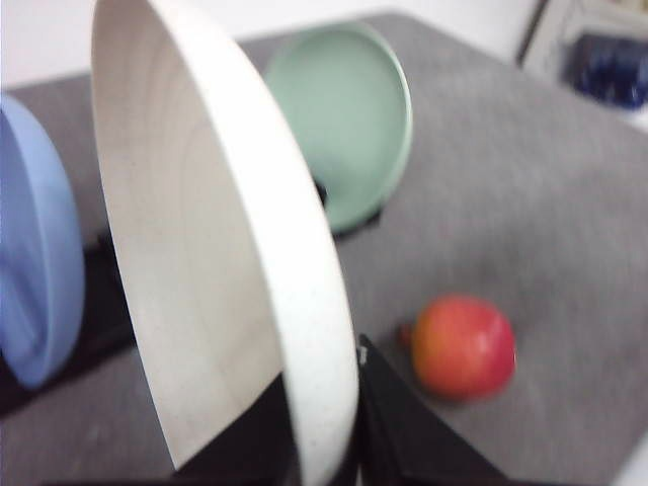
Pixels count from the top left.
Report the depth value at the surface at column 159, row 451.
Roughly 32.3 cm from the viewpoint.
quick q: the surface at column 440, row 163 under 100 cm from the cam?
yes
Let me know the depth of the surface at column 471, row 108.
That's 71.4 cm.
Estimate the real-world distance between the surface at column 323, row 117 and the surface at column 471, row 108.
About 33.0 cm, straight-line.
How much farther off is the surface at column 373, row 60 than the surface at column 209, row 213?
24.7 cm farther.
